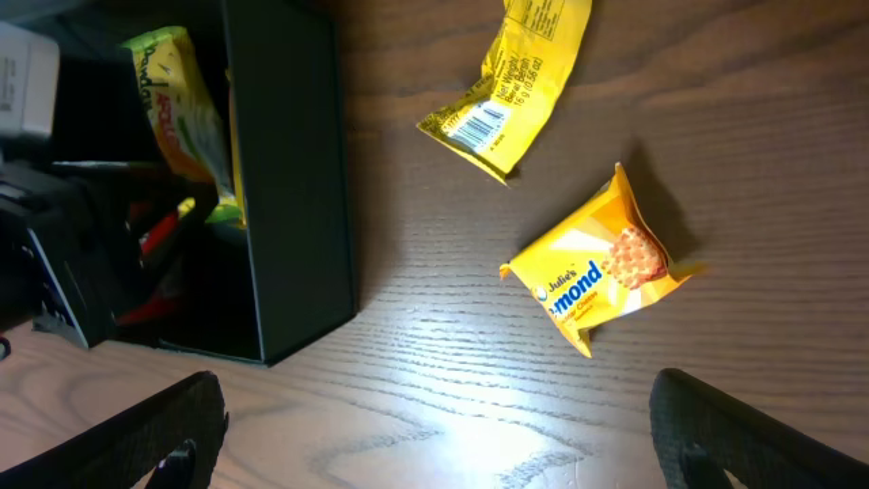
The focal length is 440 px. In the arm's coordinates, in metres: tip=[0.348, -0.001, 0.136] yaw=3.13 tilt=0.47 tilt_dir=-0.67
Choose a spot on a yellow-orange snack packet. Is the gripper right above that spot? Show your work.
Yellow-orange snack packet: at (595, 270)
Where the gripper would land: (529, 279)
Offset right in the picture ≈ 0.029 m
Offset up in the picture ≈ 0.007 m
Picture right, in the arm's axes = (cos(yaw), sin(yaw)) = (cos(3.13), sin(3.13)) = (-1.000, 0.012)
Picture up, in the arm's axes = (-sin(yaw), cos(yaw)) = (-0.012, -1.000)
Move = offset right × picture right + offset up × picture up = 0.029 × (-1.000, 0.012) + 0.007 × (-0.012, -1.000) = (-0.029, -0.007) m
Goal = tip + move = (0.348, -0.001) + (-0.029, -0.007) = (0.319, -0.008) m
Length of the move = √((-0.029)² + (-0.007)²) = 0.030 m
Lined up (within 0.02 m)? 0.030 ≥ 0.02, so no
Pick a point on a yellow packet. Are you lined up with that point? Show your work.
Yellow packet: at (486, 127)
Where the gripper would land: (529, 279)
Offset right in the picture ≈ -0.020 m
Offset up in the picture ≈ 0.070 m
Picture right, in the arm's axes = (cos(yaw), sin(yaw)) = (cos(3.13), sin(3.13)) = (-1.000, 0.012)
Picture up, in the arm's axes = (-sin(yaw), cos(yaw)) = (-0.012, -1.000)
Move = offset right × picture right + offset up × picture up = -0.020 × (-1.000, 0.012) + 0.070 × (-0.012, -1.000) = (0.019, -0.070) m
Goal = tip + move = (0.348, -0.001) + (0.019, -0.070) = (0.367, -0.071) m
Length of the move = √(0.019² + (-0.070)²) = 0.073 m
Lined up (within 0.02 m)? 0.073 ≥ 0.02, so no
